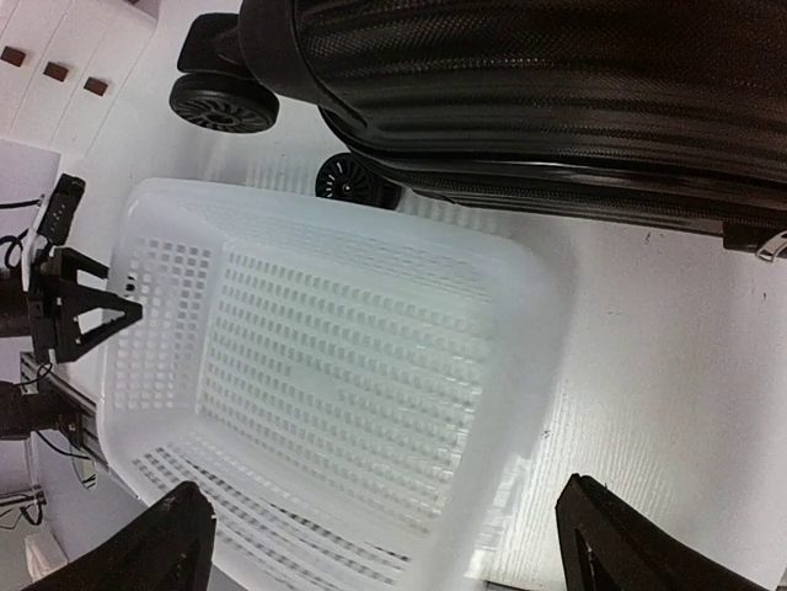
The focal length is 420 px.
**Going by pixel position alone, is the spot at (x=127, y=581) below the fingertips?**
Yes.

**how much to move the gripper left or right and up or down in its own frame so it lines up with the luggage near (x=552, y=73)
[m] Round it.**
Right by 0.04 m and up by 0.10 m.

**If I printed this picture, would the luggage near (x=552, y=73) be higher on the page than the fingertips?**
Yes.

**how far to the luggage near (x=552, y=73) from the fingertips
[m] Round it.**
0.11 m.

